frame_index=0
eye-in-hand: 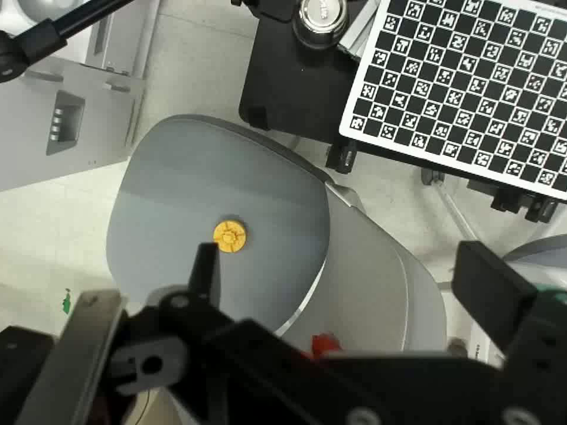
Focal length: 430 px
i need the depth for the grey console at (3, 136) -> About 0.77 m.
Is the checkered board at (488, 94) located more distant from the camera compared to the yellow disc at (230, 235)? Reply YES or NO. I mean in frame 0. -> NO.
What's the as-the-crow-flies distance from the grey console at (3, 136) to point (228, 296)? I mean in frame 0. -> About 0.56 m.
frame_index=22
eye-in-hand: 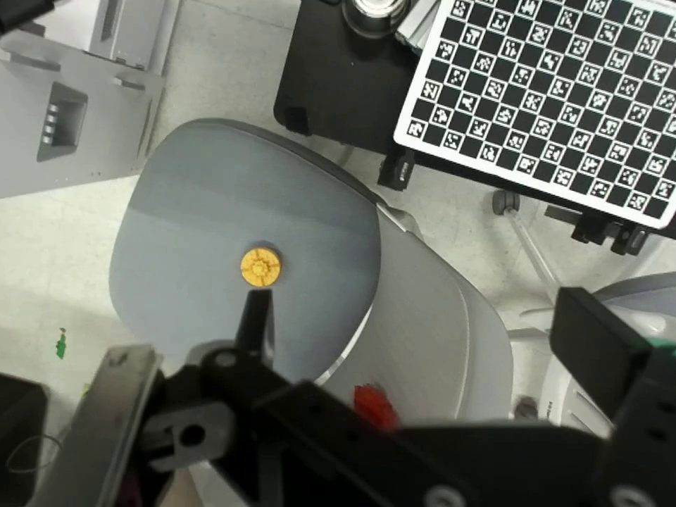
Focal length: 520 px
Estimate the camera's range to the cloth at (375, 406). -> About 0.71 m.
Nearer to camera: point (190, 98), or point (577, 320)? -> Point (577, 320).
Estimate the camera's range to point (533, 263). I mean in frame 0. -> About 0.82 m.
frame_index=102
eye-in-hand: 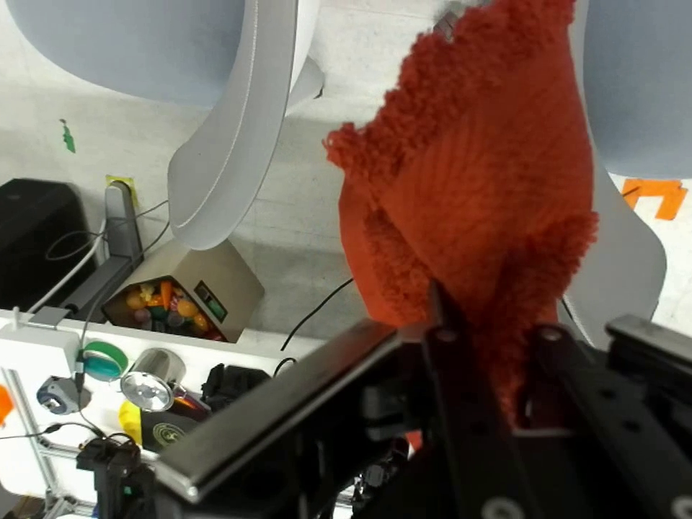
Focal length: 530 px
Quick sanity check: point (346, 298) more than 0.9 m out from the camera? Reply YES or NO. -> YES.
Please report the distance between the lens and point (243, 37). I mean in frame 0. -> About 1.32 m.
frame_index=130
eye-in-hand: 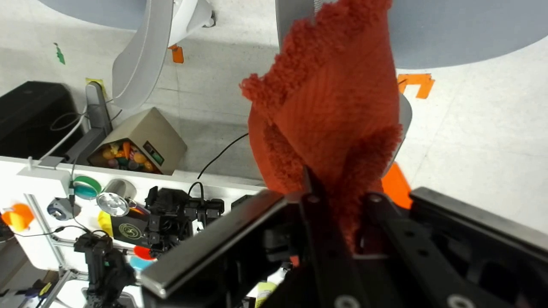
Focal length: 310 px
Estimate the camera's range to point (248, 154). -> About 1.63 m.
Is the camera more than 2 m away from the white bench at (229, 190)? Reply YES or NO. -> NO.
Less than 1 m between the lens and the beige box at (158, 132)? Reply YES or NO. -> NO.
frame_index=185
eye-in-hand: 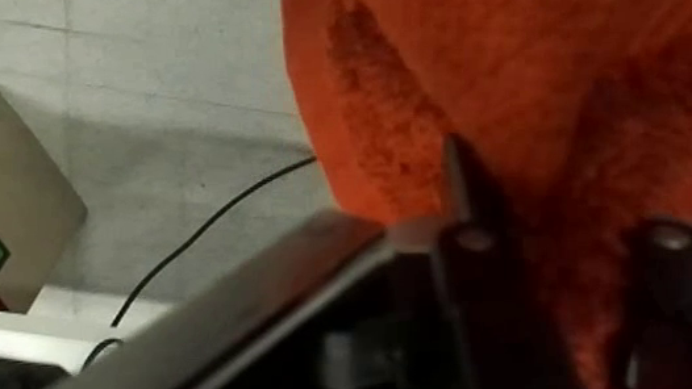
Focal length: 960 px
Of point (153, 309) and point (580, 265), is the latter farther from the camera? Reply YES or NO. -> NO.
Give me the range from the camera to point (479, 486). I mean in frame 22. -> About 0.08 m.
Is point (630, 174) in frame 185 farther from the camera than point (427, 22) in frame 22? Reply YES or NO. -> NO.
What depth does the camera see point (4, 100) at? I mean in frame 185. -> About 1.48 m.
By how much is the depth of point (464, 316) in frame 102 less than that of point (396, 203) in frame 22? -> 1.24 m.
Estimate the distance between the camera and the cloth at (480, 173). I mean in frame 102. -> About 0.15 m.
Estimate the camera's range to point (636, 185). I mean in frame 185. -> About 0.15 m.
